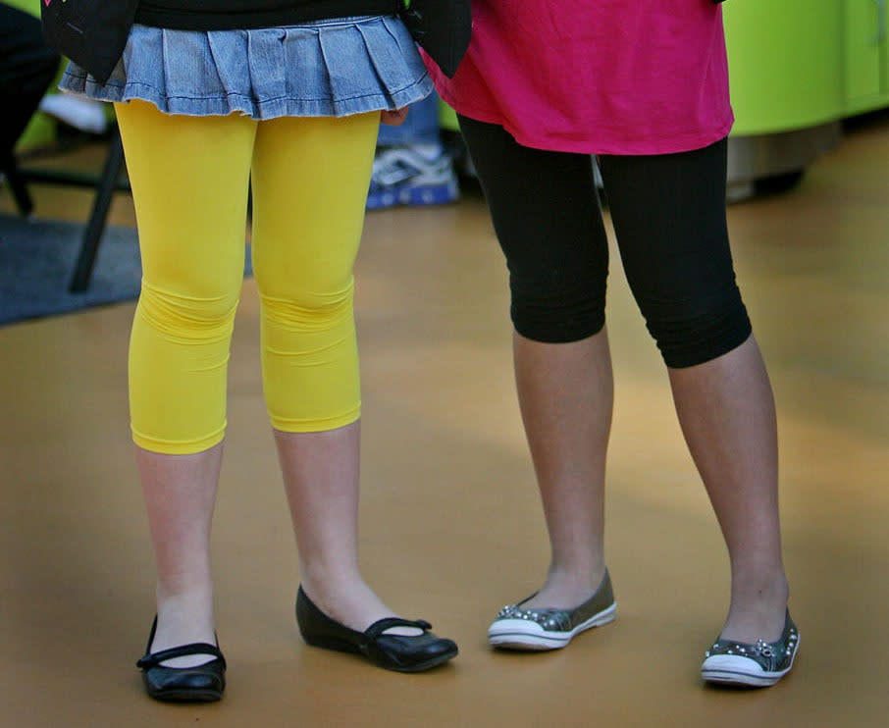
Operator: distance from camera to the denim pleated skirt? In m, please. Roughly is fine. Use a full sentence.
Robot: Seen from the camera, the denim pleated skirt lies at a depth of 2.1 metres.
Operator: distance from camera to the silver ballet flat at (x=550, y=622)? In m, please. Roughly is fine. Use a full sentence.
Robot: Seen from the camera, the silver ballet flat at (x=550, y=622) lies at a depth of 2.4 metres.
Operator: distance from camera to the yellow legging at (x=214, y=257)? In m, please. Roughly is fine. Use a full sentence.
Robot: Seen from the camera, the yellow legging at (x=214, y=257) lies at a depth of 2.2 metres.
